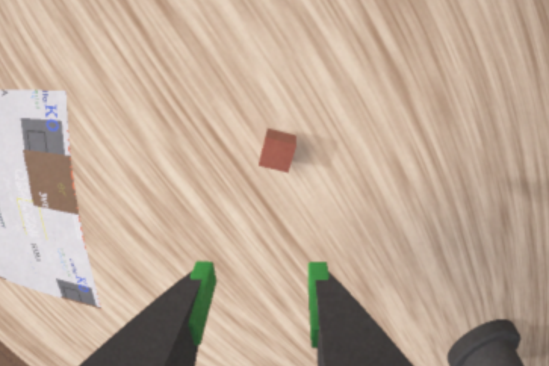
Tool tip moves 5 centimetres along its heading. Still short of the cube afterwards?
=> Yep
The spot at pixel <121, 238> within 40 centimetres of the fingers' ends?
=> Yep
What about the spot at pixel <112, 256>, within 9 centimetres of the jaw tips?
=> Nope
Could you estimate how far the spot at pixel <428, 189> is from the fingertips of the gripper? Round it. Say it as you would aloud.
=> Seventeen centimetres
